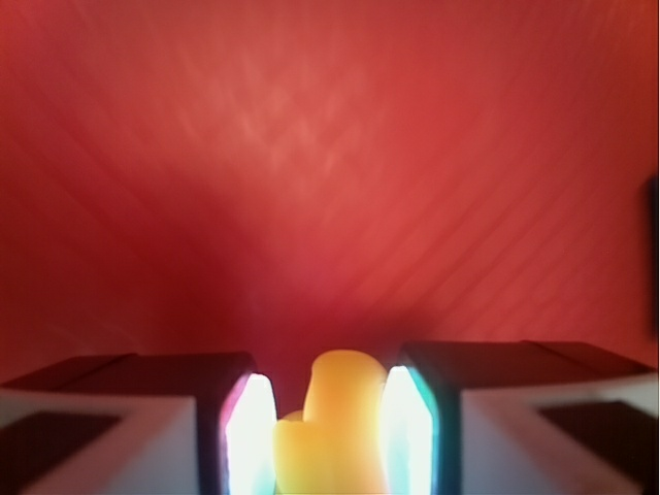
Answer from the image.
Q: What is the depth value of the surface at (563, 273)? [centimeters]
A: Depth: 10.6 centimeters.
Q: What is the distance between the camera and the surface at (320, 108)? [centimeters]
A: I'd say 8.1 centimeters.
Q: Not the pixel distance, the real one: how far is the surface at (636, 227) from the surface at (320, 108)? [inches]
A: Best guess: 4.7 inches.
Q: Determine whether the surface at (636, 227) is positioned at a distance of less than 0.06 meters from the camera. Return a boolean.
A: False
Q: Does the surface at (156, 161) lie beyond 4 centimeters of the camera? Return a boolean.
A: True
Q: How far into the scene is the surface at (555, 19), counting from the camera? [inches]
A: Its depth is about 3.6 inches.
